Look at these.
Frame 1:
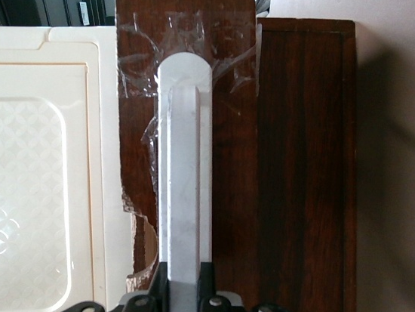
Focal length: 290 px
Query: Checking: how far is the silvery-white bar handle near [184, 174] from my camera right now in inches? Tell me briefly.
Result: Close to 5.3 inches.
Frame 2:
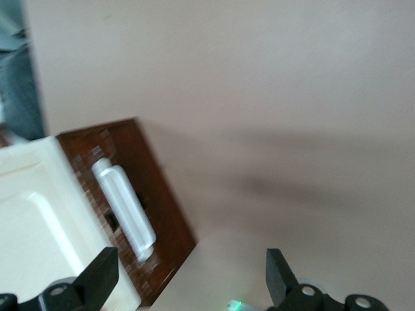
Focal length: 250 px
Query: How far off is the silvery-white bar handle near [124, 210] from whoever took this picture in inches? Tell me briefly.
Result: Its depth is about 18.5 inches.
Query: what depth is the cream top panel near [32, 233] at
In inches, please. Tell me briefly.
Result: Estimated at 14.0 inches.
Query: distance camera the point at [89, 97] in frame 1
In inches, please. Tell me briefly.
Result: Close to 10.6 inches.
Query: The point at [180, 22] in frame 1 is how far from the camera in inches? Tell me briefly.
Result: Depth: 6.3 inches.
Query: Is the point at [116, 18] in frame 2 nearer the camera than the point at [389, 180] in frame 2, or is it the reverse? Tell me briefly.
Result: the point at [389, 180] in frame 2
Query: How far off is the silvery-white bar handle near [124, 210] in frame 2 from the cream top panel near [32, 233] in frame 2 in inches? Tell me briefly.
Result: I get 5.8 inches.
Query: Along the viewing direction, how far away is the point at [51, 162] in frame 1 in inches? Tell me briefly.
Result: Approximately 10.6 inches.
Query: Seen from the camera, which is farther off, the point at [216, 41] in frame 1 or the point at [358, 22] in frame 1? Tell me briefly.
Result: The point at [358, 22] in frame 1 is further.
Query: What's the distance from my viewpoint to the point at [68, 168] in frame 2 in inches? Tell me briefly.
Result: Maybe 16.7 inches.
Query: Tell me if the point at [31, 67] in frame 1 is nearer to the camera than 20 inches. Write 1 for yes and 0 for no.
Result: 1
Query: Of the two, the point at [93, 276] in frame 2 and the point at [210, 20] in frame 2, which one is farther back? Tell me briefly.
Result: The point at [210, 20] in frame 2 lies farther out.
